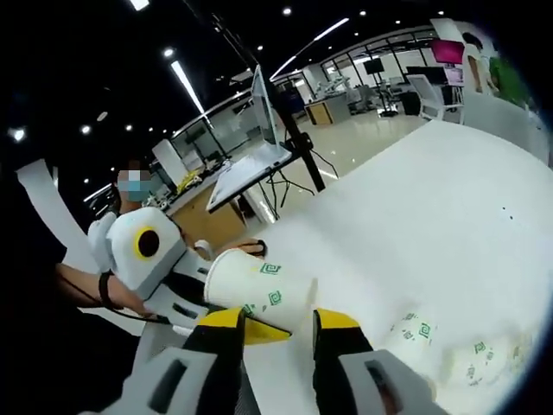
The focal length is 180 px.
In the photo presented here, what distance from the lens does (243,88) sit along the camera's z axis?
14.452ft

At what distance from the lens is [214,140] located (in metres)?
4.921

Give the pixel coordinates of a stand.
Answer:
[260,148]

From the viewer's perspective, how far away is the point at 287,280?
0.447 ft

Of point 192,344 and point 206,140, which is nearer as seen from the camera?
point 192,344

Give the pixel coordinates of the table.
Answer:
(449,198)

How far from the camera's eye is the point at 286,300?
0.413ft

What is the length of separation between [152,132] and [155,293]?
19.312 ft

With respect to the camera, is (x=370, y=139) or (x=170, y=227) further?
(x=370, y=139)

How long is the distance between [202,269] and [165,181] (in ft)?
19.429

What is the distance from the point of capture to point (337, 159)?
2.400 m

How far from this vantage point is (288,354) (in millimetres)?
228

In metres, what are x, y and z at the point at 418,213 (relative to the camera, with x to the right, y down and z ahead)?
(0.299, -0.018, 0.299)

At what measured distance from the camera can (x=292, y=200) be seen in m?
2.103

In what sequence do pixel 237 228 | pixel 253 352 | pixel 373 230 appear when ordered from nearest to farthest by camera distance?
pixel 253 352
pixel 373 230
pixel 237 228

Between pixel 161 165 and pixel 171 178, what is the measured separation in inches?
22.20

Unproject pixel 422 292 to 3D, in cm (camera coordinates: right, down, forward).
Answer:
(21.9, 10.8, 19.5)

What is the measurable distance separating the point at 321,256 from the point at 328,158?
8.240 feet

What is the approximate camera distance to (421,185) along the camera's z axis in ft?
1.136
